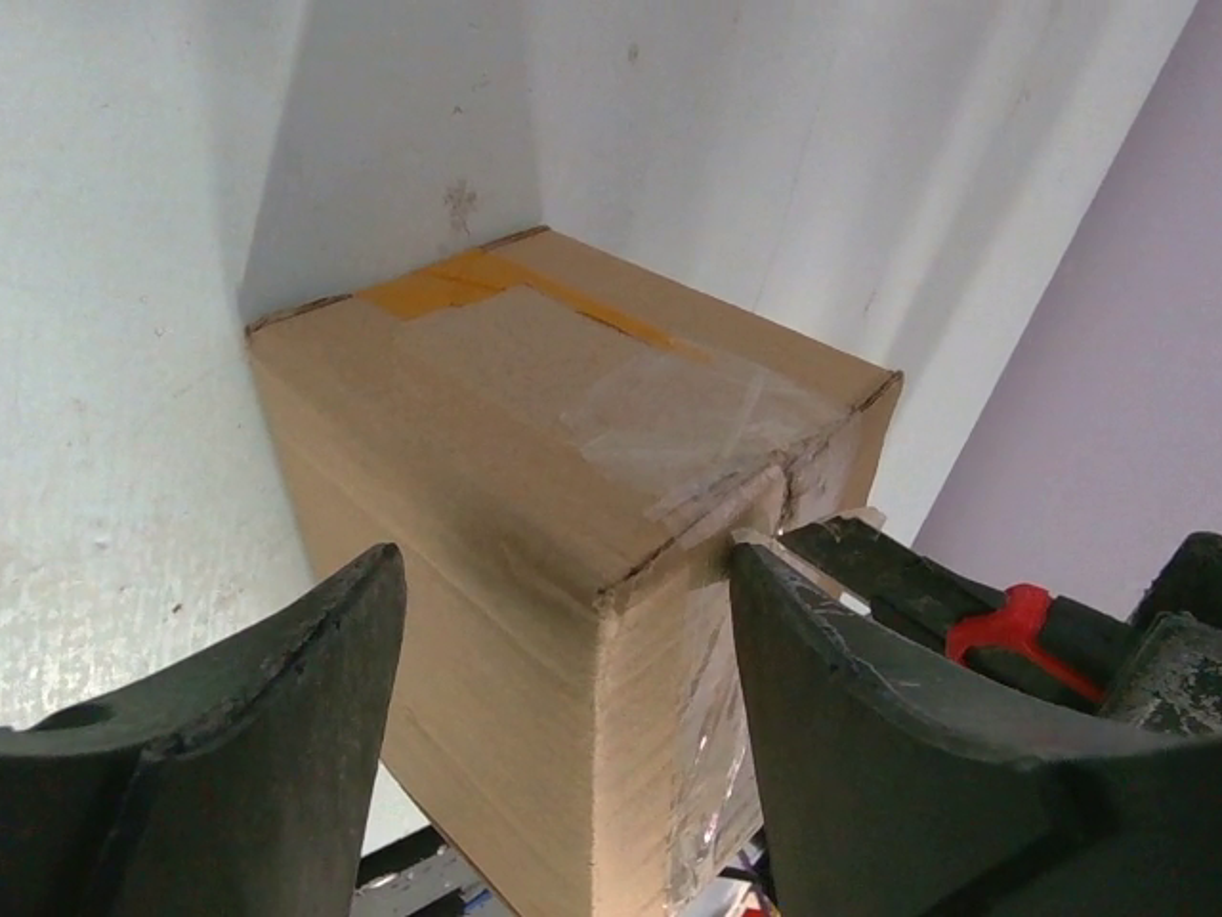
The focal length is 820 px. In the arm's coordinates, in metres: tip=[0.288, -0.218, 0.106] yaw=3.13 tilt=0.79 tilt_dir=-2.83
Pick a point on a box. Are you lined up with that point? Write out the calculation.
Box: pixel (547, 419)
Going straight down, the gripper lands at: (565, 558)
Error right in the image ≈ 0.017 m (as if seen from straight overhead; perspective puts the point's pixel left of the landing spot)
Error up in the image ≈ 0.011 m
Image right, in the arm's axes = (cos(yaw), sin(yaw)) = (cos(3.13), sin(3.13)) = (-1.000, 0.012)
Image up, in the arm's axes = (-sin(yaw), cos(yaw)) = (-0.012, -1.000)
Move = error right * image right + error up * image up = 0.017 * (-1.000, 0.012) + 0.011 * (-0.012, -1.000) = (-0.017, -0.011) m
Target = tip + move = (0.288, -0.218) + (-0.017, -0.011) = (0.271, -0.229) m
Length of the move = sqrt((-0.017)^2 + (-0.011)^2) = 0.02025 m
Lined up (within 0.02 m)? 0.02025 >= 0.02, so no
